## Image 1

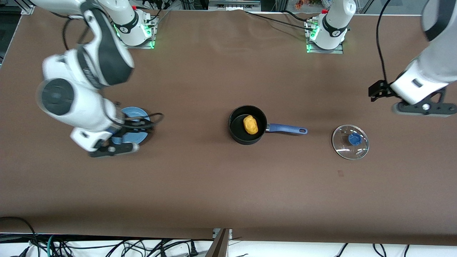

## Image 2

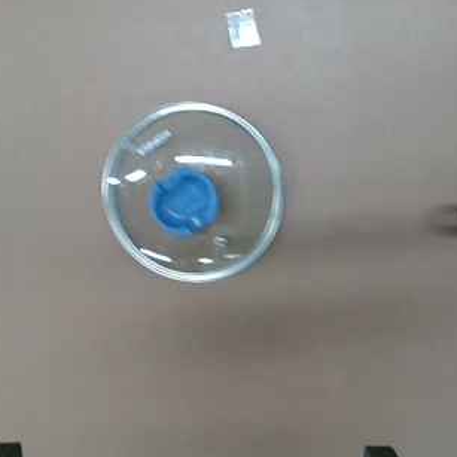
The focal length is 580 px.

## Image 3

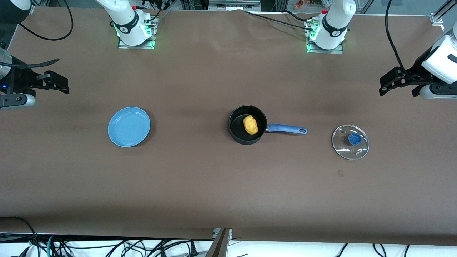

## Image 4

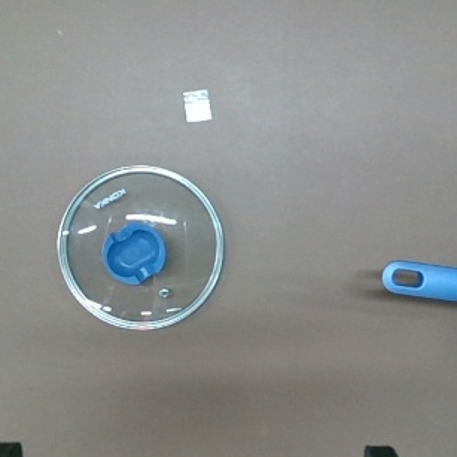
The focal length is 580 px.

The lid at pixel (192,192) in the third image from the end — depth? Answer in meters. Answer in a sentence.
The estimated depth of the lid at pixel (192,192) in the third image from the end from the camera is 0.507 m.
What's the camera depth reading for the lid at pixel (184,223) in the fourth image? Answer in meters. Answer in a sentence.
In camera coordinates, the lid at pixel (184,223) in the fourth image has a depth of 0.602 m.
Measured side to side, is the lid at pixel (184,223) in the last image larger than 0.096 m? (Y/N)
Y
